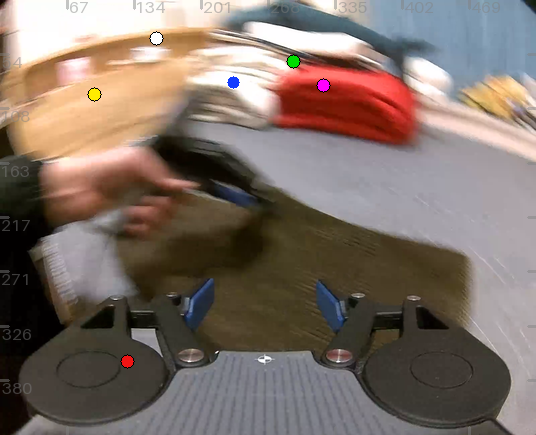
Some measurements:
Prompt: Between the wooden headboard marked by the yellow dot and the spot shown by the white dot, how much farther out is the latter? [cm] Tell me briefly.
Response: Around 15.3 centimetres, I think.

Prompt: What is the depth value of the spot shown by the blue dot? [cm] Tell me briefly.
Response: Close to 110.1 centimetres.

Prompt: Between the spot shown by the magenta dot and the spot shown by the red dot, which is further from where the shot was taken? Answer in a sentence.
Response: The spot shown by the magenta dot lies farther out.

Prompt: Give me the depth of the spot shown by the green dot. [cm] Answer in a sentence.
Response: I'd say 97.5 centimetres.

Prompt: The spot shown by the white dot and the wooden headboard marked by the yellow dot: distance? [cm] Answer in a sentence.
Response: It's about 50.2 centimetres.

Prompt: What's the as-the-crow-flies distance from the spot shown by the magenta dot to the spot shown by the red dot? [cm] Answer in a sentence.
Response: That's roughly 99.0 centimetres.

